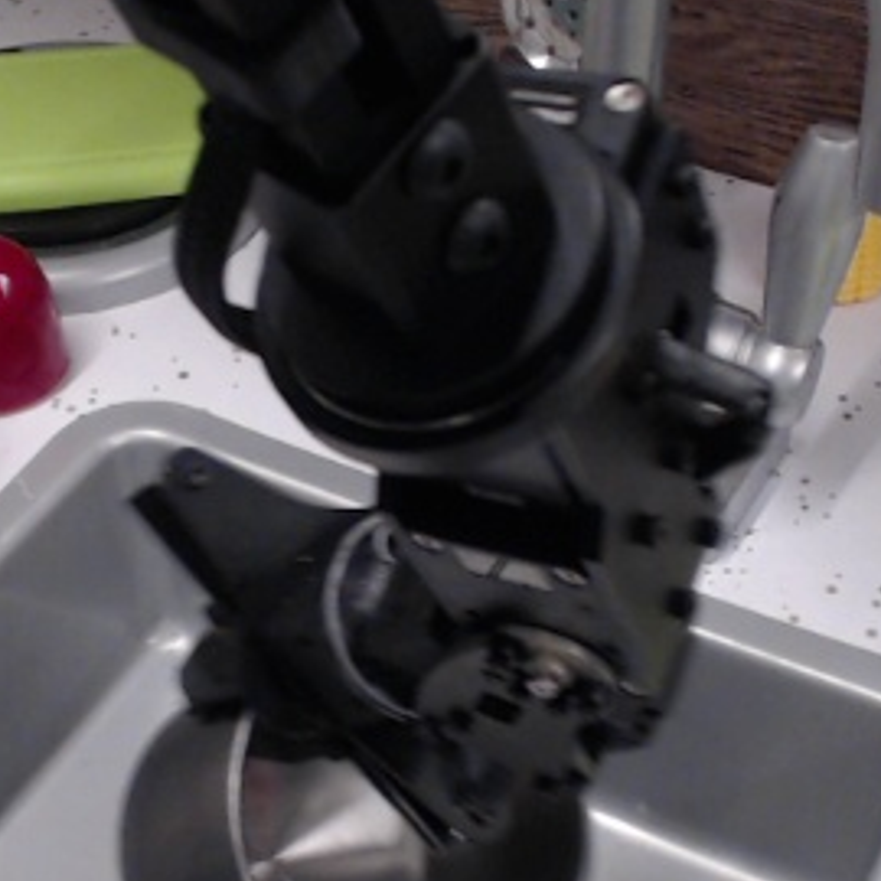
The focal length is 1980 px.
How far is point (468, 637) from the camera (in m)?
0.332
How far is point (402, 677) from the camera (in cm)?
35.8
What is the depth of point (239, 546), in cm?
40.3
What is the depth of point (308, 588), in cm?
40.6
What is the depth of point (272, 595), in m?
0.404
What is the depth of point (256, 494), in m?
0.406
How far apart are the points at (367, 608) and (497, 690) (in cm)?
5.4
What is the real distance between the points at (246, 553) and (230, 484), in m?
0.014
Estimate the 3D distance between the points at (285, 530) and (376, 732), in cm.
4.6
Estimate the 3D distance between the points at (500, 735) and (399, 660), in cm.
2.3
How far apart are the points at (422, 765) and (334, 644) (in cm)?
6.0
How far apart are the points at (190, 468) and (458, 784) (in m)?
0.086
